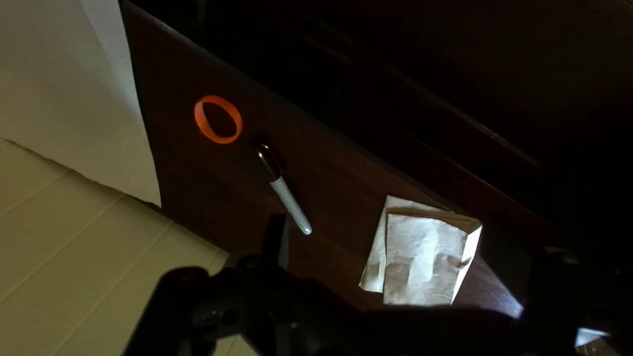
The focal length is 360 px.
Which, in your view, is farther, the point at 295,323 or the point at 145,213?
the point at 145,213

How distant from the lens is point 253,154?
420 mm

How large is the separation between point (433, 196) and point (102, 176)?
45.3cm

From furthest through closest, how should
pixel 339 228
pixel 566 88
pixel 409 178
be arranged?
1. pixel 566 88
2. pixel 339 228
3. pixel 409 178

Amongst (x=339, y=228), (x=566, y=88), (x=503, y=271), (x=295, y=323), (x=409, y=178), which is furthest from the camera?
(x=566, y=88)

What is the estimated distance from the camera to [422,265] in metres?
0.43

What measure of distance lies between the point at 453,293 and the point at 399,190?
0.498 feet

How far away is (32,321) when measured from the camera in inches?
15.77

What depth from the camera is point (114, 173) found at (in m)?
0.51

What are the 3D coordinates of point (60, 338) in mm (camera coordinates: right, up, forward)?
(-285, -175, 402)

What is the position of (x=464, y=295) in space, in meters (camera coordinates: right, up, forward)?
(0.182, -0.144, 0.454)

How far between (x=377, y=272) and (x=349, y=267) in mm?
42

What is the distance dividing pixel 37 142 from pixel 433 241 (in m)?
0.55

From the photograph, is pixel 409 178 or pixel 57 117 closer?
pixel 409 178

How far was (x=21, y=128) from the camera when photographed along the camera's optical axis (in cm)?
49.9

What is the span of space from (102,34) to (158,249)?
0.28 m

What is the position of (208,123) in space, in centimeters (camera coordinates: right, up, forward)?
(-12.4, 6.5, 41.0)

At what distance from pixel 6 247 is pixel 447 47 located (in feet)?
2.06

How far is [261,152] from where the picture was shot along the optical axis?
39.9cm

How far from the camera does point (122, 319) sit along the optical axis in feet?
1.43

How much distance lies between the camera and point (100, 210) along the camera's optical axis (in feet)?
1.67

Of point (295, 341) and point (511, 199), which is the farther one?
point (511, 199)

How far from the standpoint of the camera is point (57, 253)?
452mm
